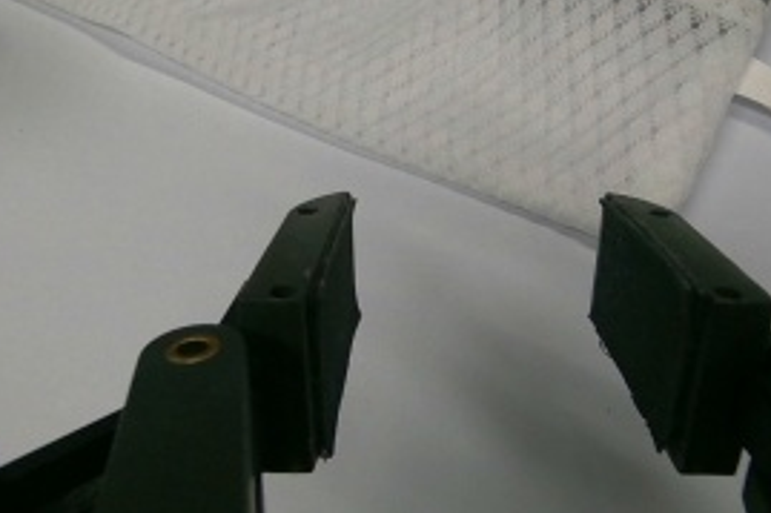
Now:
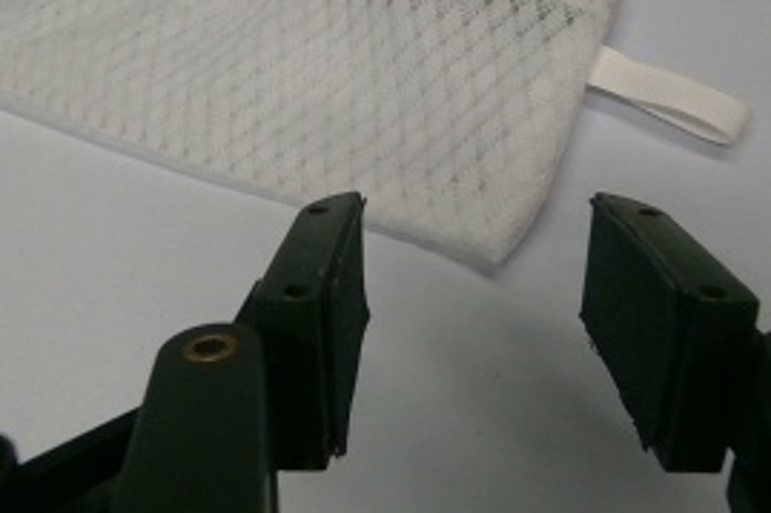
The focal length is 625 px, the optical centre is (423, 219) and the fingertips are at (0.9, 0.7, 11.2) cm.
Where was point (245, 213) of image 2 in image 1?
[388, 187]
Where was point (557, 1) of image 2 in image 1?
[711, 12]
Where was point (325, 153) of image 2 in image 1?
[472, 137]
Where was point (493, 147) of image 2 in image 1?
[640, 145]
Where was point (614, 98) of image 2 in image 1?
[761, 110]
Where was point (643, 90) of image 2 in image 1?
out of view
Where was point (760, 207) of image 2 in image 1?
out of view
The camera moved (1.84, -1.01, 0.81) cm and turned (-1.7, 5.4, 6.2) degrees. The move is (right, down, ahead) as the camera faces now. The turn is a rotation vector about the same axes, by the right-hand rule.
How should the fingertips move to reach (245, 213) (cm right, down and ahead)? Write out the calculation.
Same point in image 1: (388, 187)
Lens distortion: small
Corrected for the turn = (388, 187) rotated by (1.7, -5.4, -6.2) degrees = (324, 175)
Shift in x = 324 - 245 = 79 px
Pixels from centre = 324 - 423 = -99 px
Depth = (focal length * move right - pixels from centre * move ahead) / shift = (625 * 1.84 - (-99) * 0.81) / 79 = (1150 - (-80.19)) / 79 = 1230.19 / 79 = 15.6 cm
Right of the camera = (x - centre x) * depth / focal length = (245 - 423) * 15.6 / 625 = -4.4 cm
Down from the camera = (y - centre y) * depth / focal length = (213 - 219) * 15.6 / 625 = -0.1 cm
Offset = (right, down, depth) - fingertips = (-4.4, -0.1, 15.6) - (0.9, 0.7, 11.2) = (-5.3, -0.8, 4.4) cm
Between the fingers? no
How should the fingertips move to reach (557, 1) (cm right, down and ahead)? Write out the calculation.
Same point in image 1: (711, 12)
Lens distortion: small
Corrected for the turn = (711, 12) rotated by (1.7, -5.4, -6.2) degrees = (621, -27)
Shift in x = 621 - 557 = 64 px
Pixels from centre = 621 - 423 = 198 px
Depth = (focal length * move right - pixels from centre * move ahead) / shift = (625 * 1.84 - 198 * 0.81) / 64 = (1150 - 160.38) / 64 = 989.62 / 64 = 15.5 cm
Right of the camera = (x - centre x) * depth / focal length = (557 - 423) * 15.5 / 625 = 3.3 cm
Down from the camera = (y - centre y) * depth / focal length = (1 - 219) * 15.5 / 625 = -5.4 cm
Offset = (right, down, depth) - fingertips = (3.3, -5.4, 15.5) - (0.9, 0.7, 11.2) = (2.4, -6.1, 4.3) cm
Between the fingers? no
